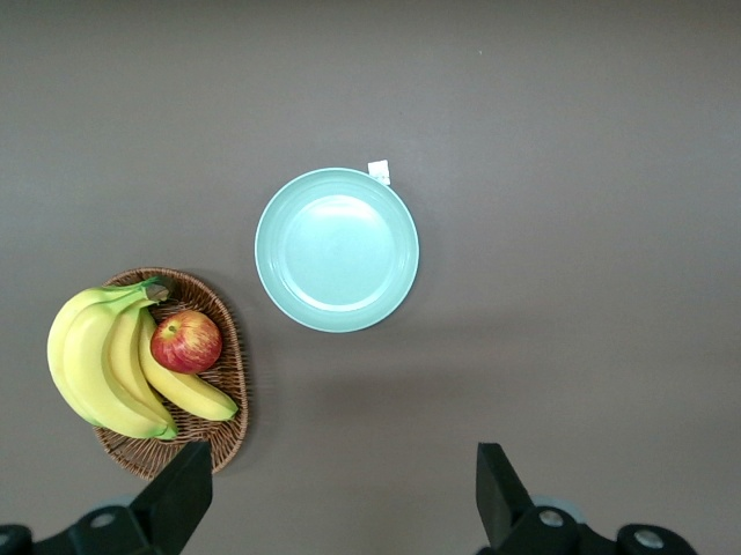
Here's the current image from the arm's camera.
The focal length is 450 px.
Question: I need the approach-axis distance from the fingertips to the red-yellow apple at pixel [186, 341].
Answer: Measured along the approach axis, the fingertips are short of the red-yellow apple at pixel [186, 341] by 345 millimeters.

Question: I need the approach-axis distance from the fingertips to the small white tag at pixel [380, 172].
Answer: Measured along the approach axis, the fingertips are short of the small white tag at pixel [380, 172] by 403 millimeters.

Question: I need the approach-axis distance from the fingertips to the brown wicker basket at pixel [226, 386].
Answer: Measured along the approach axis, the fingertips are short of the brown wicker basket at pixel [226, 386] by 398 millimeters.

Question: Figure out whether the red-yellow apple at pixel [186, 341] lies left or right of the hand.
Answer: To line up with the red-yellow apple at pixel [186, 341], the gripper must shift left.

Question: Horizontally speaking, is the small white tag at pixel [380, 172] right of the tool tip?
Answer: yep

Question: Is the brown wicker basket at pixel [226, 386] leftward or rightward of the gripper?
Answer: With respect to the fingers, the brown wicker basket at pixel [226, 386] is located on the left.

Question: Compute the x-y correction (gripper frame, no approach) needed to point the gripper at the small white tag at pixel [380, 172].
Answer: In the gripper frame, pointing the fingers straight at the small white tag at pixel [380, 172] calls for a shift of 17 millimeters right and 162 millimeters up.

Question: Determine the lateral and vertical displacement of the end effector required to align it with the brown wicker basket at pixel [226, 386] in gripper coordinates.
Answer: To line the gripper up with the brown wicker basket at pixel [226, 386] in its own frame, it should move 179 millimeters left and 106 millimeters down.

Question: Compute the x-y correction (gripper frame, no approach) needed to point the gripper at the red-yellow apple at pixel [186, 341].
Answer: The in-plane displacement from the gripper axis to the red-yellow apple at pixel [186, 341] amounts to 204 millimeters left and 36 millimeters down.

